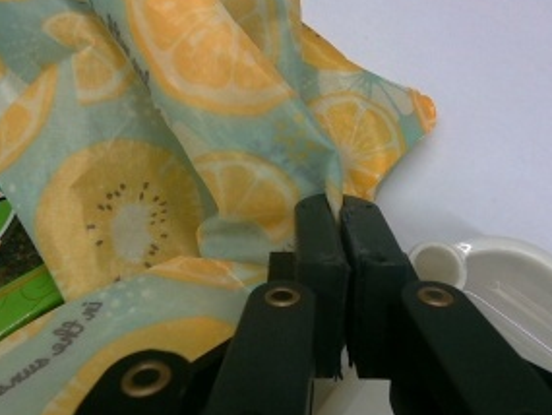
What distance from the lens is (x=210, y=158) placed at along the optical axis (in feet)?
0.278

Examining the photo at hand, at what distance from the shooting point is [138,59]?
0.085 metres

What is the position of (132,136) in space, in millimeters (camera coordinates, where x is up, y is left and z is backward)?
(16, 32, -94)

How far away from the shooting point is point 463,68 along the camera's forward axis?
18.3 cm

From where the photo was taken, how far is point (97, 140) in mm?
92

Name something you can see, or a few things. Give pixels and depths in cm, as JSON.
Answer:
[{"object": "bag", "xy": [177, 88], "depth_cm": 8.3}]

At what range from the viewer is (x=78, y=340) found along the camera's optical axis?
79 mm

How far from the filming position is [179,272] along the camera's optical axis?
3.49 inches

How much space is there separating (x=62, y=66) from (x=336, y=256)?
7.2 centimetres

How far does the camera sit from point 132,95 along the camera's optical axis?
0.094 meters

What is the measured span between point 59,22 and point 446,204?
13.6cm

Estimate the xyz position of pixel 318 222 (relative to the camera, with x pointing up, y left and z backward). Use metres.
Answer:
(-0.003, -0.008, -0.082)

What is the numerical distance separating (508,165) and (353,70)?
0.074 m

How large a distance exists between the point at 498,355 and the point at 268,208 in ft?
0.166

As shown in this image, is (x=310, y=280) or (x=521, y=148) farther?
(x=521, y=148)

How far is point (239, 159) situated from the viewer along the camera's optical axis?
0.085 m

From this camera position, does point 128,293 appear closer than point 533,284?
Yes
